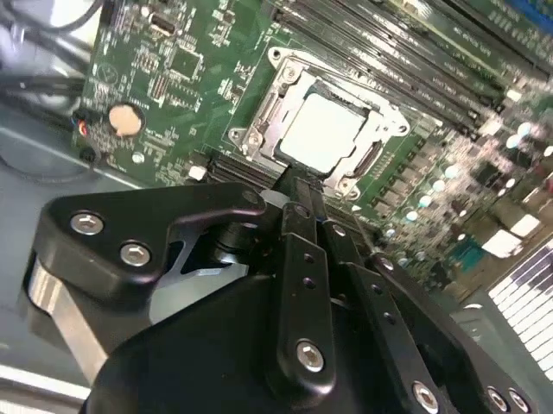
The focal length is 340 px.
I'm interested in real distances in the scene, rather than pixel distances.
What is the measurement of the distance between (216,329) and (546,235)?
0.252 m

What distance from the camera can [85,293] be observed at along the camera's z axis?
69 millimetres

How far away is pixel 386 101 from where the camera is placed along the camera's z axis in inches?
8.48

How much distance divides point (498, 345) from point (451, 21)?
0.202 meters

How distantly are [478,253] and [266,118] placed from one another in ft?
0.641

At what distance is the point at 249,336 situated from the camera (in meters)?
0.071

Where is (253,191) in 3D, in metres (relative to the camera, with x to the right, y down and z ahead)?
(-0.008, -0.005, 0.121)

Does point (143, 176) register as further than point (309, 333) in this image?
Yes

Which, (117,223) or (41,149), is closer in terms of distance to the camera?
(117,223)

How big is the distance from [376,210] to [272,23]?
0.148 metres

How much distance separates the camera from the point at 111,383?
0.171ft

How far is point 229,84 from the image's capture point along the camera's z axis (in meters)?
0.212

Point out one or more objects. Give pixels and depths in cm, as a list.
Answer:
- cpu (320, 131): 21.9 cm

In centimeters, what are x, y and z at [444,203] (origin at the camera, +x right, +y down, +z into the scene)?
(12.7, -0.1, 25.5)

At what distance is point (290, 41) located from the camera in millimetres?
198

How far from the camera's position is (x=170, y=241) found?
87mm

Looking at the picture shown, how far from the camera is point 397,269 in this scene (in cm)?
12.1

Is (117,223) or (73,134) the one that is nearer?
(117,223)
